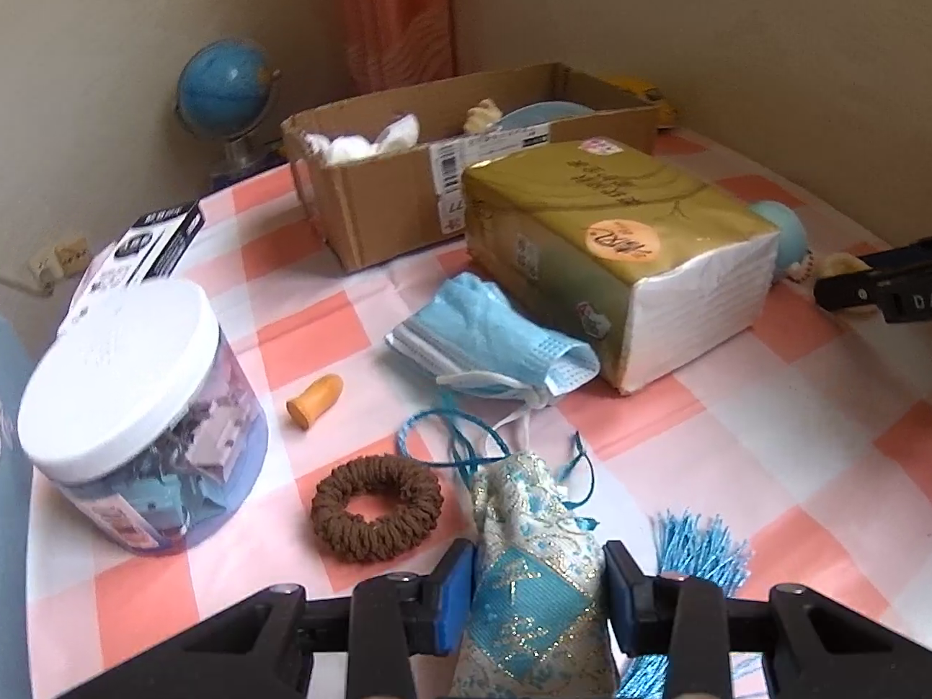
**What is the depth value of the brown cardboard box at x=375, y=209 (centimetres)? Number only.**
26.0

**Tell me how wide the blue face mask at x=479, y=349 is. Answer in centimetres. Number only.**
3.7

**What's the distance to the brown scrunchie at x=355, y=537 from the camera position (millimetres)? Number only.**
171

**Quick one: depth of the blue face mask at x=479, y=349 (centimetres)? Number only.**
20.3

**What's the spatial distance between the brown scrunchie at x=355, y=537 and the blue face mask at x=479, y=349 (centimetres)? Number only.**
8.4

